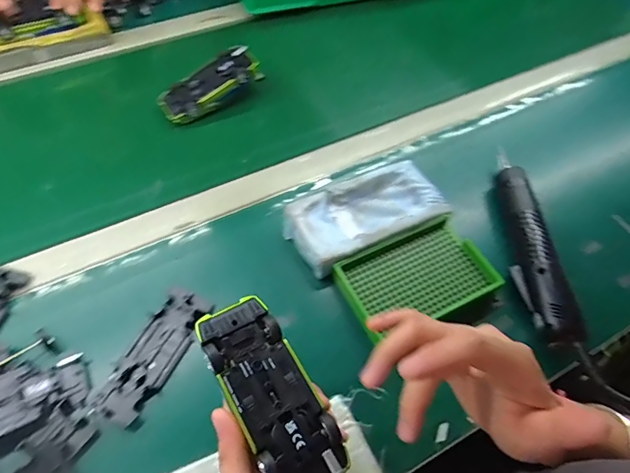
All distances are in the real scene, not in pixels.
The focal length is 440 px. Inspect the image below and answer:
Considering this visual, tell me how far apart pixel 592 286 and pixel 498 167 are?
162 millimetres

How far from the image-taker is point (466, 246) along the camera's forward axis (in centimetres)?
44.3

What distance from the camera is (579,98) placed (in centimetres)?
72.1

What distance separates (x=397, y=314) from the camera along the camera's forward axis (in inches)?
11.25

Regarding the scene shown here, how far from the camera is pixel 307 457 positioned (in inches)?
10.66

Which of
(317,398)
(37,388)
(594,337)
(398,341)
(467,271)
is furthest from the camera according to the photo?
(594,337)

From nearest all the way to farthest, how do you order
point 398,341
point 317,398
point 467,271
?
point 398,341 → point 317,398 → point 467,271

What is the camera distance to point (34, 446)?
33.4 cm

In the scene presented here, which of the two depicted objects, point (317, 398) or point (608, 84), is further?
point (608, 84)

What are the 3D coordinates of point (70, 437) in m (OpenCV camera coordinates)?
(-0.194, 0.159, 0.345)

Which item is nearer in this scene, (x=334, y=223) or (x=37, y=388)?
(x=37, y=388)

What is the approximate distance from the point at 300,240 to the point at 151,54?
1.564 feet

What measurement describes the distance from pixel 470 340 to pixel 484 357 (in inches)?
0.45

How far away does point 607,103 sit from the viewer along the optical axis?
0.729 m

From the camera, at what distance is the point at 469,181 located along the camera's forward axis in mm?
534

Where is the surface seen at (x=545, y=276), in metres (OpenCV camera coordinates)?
(0.213, 0.037, 0.409)

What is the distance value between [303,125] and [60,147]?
1.358 feet

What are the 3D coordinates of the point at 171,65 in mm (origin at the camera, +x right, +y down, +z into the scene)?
(-238, -283, 720)

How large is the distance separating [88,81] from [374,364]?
2.198 feet

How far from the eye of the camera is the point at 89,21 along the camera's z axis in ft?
1.996

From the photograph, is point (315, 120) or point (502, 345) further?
point (315, 120)

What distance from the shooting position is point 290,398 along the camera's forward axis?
28.3cm

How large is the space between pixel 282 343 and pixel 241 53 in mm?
419
